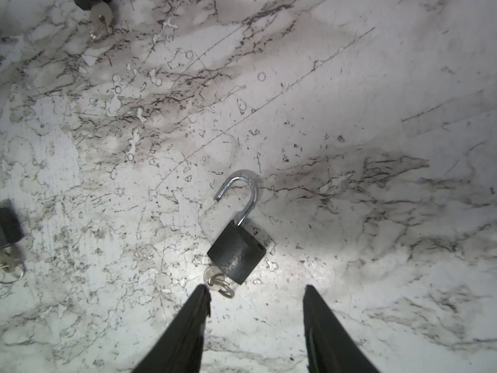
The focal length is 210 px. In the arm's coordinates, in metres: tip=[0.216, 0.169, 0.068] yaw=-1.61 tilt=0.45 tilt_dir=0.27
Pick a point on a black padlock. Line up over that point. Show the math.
Black padlock: pixel (236, 255)
Spot straight below the gripper: (266, 255)
Error right in the image ≈ -0.019 m
Error up in the image ≈ 0.001 m
Image right, in the arm's axes = (cos(yaw), sin(yaw)) = (cos(-1.61), sin(-1.61)) = (-0.039, -0.999)
Image up, in the arm's axes = (-sin(yaw), cos(yaw)) = (0.999, -0.039)
Move = error right × image right + error up × image up = -0.019 × (-0.039, -0.999) + 0.001 × (0.999, -0.039) = (0.002, 0.019) m
Goal = tip + move = (0.216, 0.169) + (0.002, 0.019) = (0.218, 0.188) m
Distance to move = √(0.002² + 0.019²) = 0.019 m
Lined up before the move (within 0.02 m)? 0.019 < 0.02, so yes
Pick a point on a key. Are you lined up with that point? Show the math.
Key: pixel (214, 278)
Spot straight below the gripper: (266, 255)
Error right in the image ≈ -0.039 m
Error up in the image ≈ -0.021 m
Image right, in the arm's axes = (cos(yaw), sin(yaw)) = (cos(-1.61), sin(-1.61)) = (-0.039, -0.999)
Image up, in the arm's axes = (-sin(yaw), cos(yaw)) = (0.999, -0.039)
Move = error right × image right + error up × image up = -0.039 × (-0.039, -0.999) + (-0.021) × (0.999, -0.039) = (-0.019, 0.040) m
Goal = tip + move = (0.216, 0.169) + (-0.019, 0.040) = (0.197, 0.209) m
Distance to move = √((-0.019)² + 0.040²) = 0.044 m
Lined up (within 0.02 m)? 0.044 ≥ 0.02, so no
